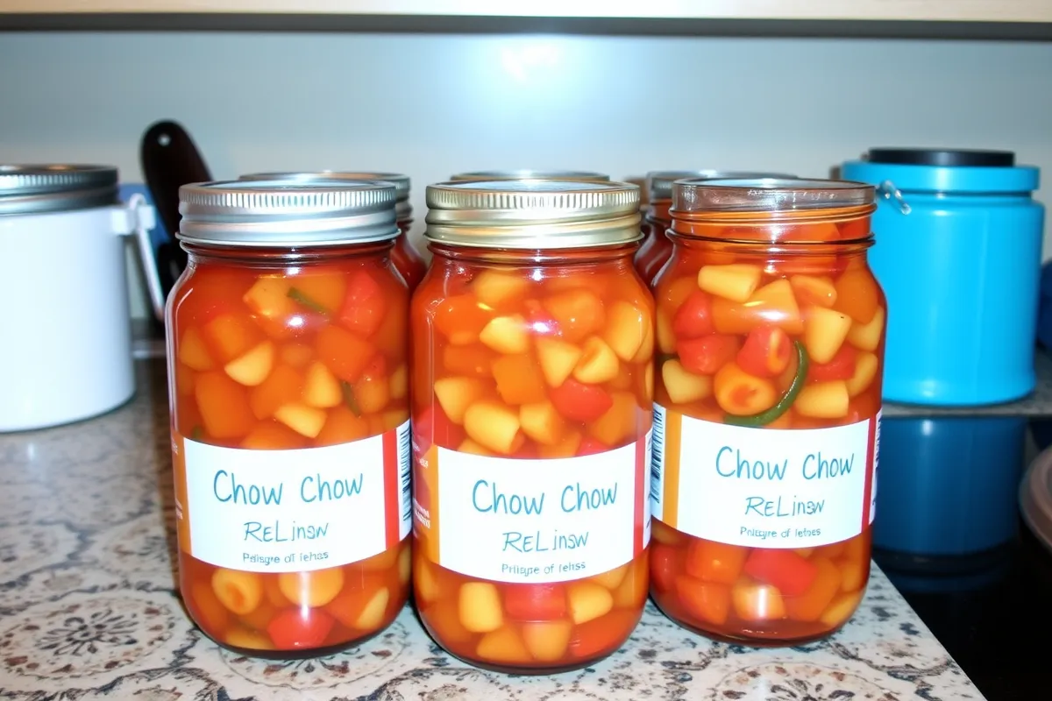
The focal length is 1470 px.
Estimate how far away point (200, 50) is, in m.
0.856
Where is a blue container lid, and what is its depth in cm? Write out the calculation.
Pixel: (942, 169)
Opposite edges: (843, 165), (1037, 175)
Apparent size = √((1037 − 843)² + (175 − 165)²) = 194 px
Physical size ≈ 10.0 cm
Distance from the camera = focal length × physical size / apparent size = 1470 × 10.0 / 194 = 75.8 cm
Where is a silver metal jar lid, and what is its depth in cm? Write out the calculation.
Pixel: (286, 214)
Opposite edges: (181, 214), (394, 211)
Apparent size = √((394 − 181)² + (214 − 211)²) = 213 px
Physical size ≈ 7.2 cm
Distance from the camera = focal length × physical size / apparent size = 1470 × 7.2 / 213 = 49.7 cm
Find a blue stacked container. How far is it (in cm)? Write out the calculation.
Pixel: (956, 272)
Opposite edges: (941, 151), (971, 405)
Apparent size = √((971 − 941)² + (405 − 151)²) = 256 px
Physical size ≈ 13.3 cm
Distance from the camera = focal length × physical size / apparent size = 1470 × 13.3 / 256 = 76.4 cm
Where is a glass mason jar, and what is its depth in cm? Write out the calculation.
Pixel: (532, 421)
Opposite edges: (528, 673), (532, 180)
Apparent size = √((532 − 528)² + (673 − 180)²) = 493 px
Physical size ≈ 17.1 cm
Distance from the camera = focal length × physical size / apparent size = 1470 × 17.1 / 493 = 51.0 cm
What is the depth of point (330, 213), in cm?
49.8
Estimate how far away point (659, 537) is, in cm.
55.5
